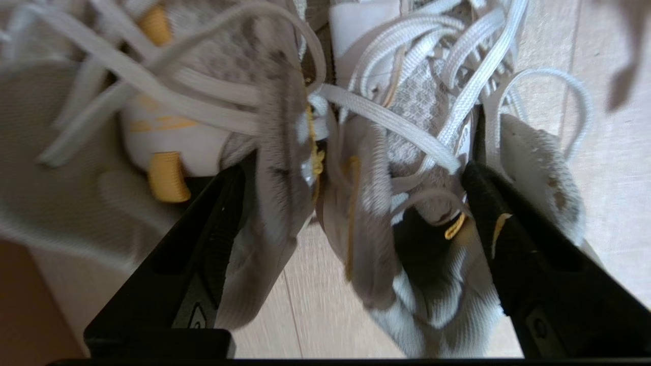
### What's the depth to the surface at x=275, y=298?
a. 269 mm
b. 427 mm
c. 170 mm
a. 269 mm

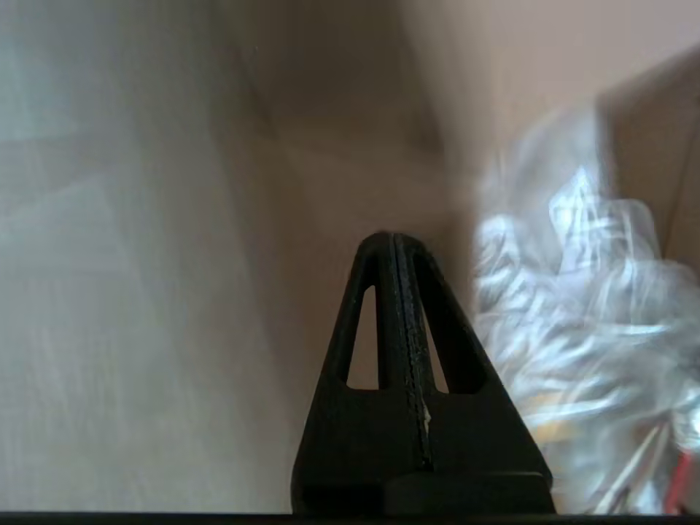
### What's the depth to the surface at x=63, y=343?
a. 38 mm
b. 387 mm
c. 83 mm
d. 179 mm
d. 179 mm

